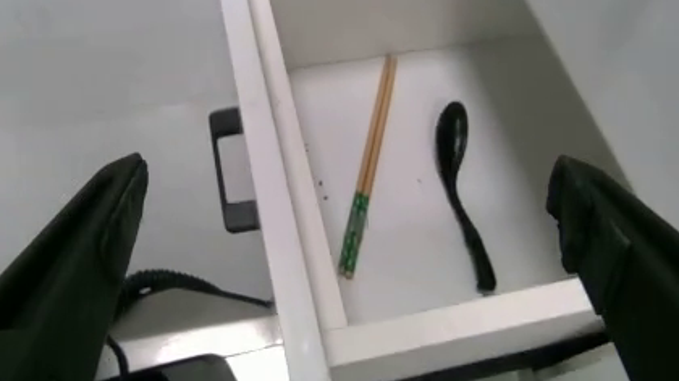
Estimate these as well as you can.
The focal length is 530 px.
**So how far is the drawer near (269,136) from pixel (188,346) in inches?**
13.2 in

**hey which is further back, pixel (188,346) or the drawer near (269,136)**
pixel (188,346)

**The chopsticks near (369,160) closer than 9 in to the lens? Reply YES or NO.**
NO

**Tell me how far into the scene pixel (560,357) sits, measured from the camera. Measure in inches.**
15.1 in

